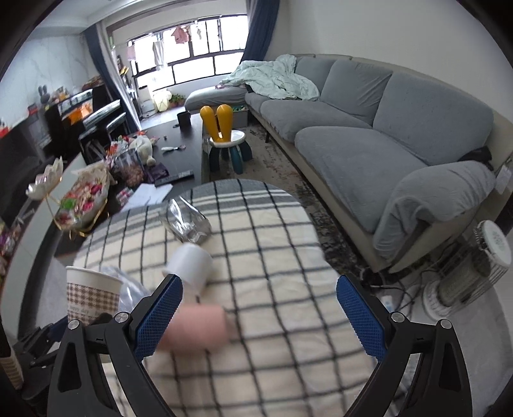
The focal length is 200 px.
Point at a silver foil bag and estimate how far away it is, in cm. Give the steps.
Position in the image: (188, 223)
Endpoints: (174, 235), (197, 209)
Size in the image = √((197 - 174)² + (235 - 209)²) = 35 px
True size ≈ 6.3 cm
Distance from the camera = focal length · true size / size in the image = 200 · 6.3 / 35 = 36.0 cm
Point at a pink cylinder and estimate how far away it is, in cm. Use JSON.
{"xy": [196, 327], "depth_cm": 20.8}
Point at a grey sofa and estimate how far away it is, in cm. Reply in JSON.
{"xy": [385, 135], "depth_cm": 94.3}
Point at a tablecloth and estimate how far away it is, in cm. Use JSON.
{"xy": [289, 273], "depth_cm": 31.9}
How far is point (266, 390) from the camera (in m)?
0.19
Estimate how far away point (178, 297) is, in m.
0.10
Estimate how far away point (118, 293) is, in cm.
15.3
